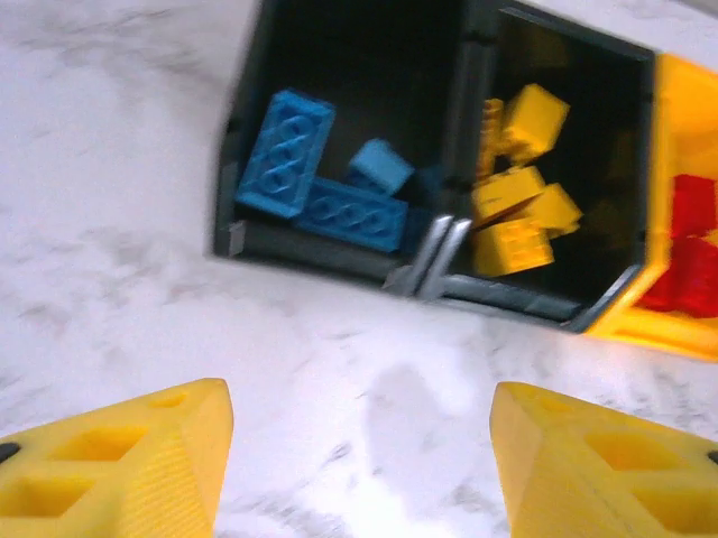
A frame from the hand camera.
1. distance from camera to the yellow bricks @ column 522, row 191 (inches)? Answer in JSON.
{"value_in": 11.3}
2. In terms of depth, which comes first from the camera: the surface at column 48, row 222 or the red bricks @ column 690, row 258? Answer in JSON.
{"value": "surface at column 48, row 222"}
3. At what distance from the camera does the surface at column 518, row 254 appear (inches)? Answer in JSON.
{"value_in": 10.6}
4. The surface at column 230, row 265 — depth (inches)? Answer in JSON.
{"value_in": 10.8}
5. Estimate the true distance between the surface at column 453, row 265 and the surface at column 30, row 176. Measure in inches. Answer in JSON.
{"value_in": 10.1}
